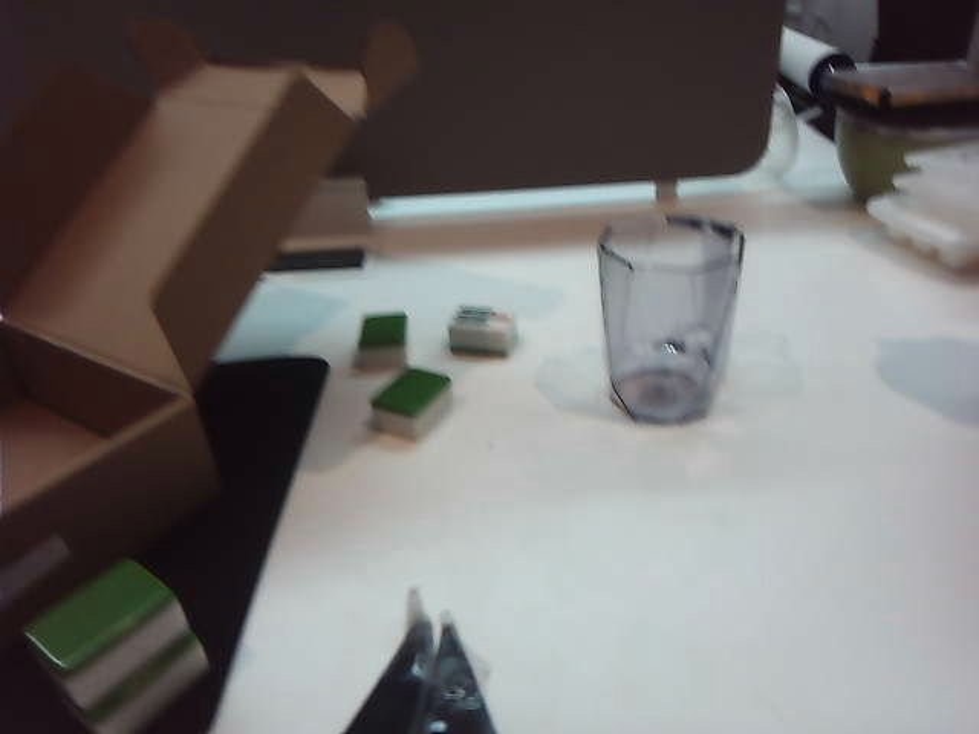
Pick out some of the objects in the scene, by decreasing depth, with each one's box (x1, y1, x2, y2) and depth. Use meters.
- white paper roll: [779, 28, 854, 96], 1.093 m
- dark gray panel: [0, 0, 783, 196], 0.691 m
- green bowl: [835, 109, 979, 200], 0.664 m
- white egg carton: [867, 142, 979, 269], 0.569 m
- black mat: [0, 358, 329, 734], 0.444 m
- cardboard box: [0, 21, 415, 644], 0.436 m
- clear plastic cup: [598, 214, 743, 424], 0.364 m

